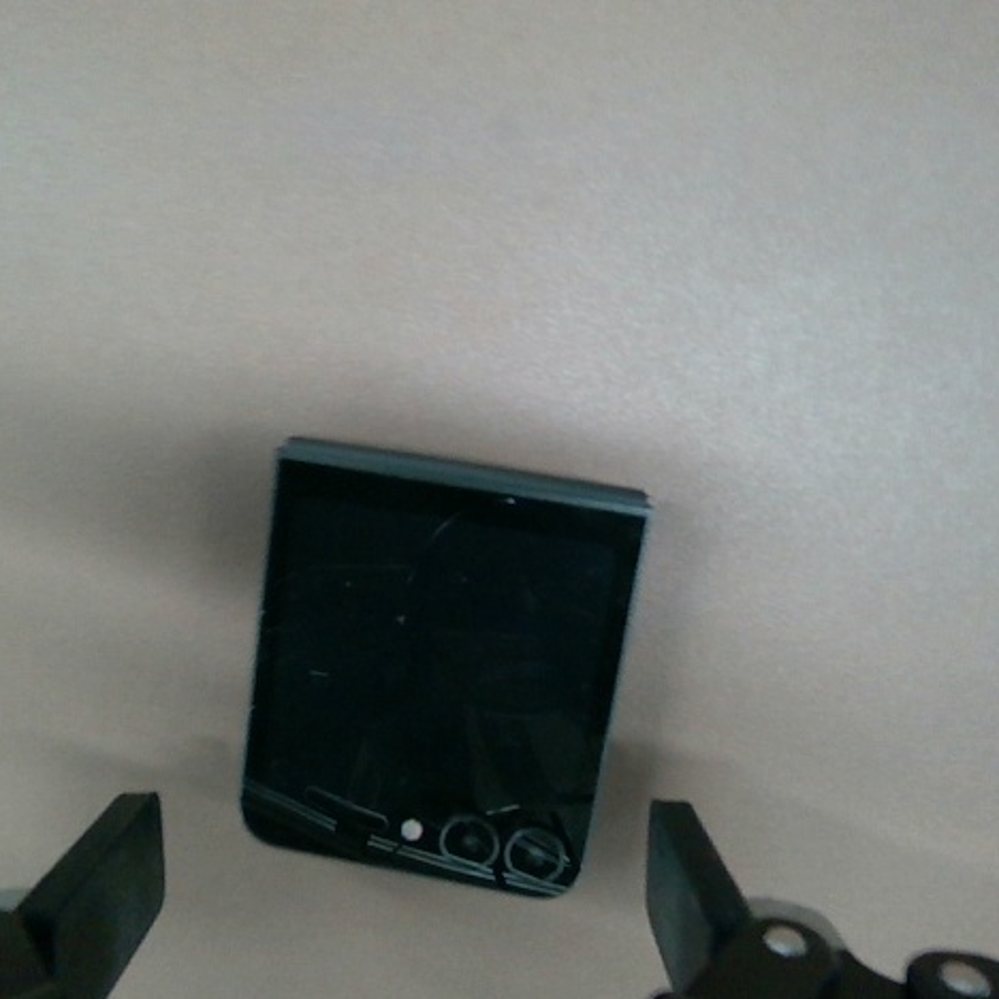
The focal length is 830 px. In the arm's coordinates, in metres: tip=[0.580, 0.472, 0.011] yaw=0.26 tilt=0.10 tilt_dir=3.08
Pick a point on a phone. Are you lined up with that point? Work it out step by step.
Phone: pixel (438, 675)
Going straight down, the gripper lands at: (413, 812)
Gap right in the image ≈ 0.005 m
Gap up in the image ≈ 0.028 m
Image right, in the arm's axes = (cos(yaw), sin(yaw)) = (cos(0.26), sin(0.26)) = (0.966, 0.257)
Image up, in the arm's axes = (-sin(yaw), cos(yaw)) = (-0.257, 0.966)
Move = gap right * image right + gap up * image up = 0.005 * (0.966, 0.257) + 0.028 * (-0.257, 0.966) = (-0.002, 0.028) m
Target = tip + move = (0.580, 0.472) + (-0.002, 0.028) = (0.578, 0.500) m
Length of the move = sqrt((-0.002)^2 + 0.028^2) = 0.028 m
Lined up (within 0.02 m)? 0.028 >= 0.02, so no
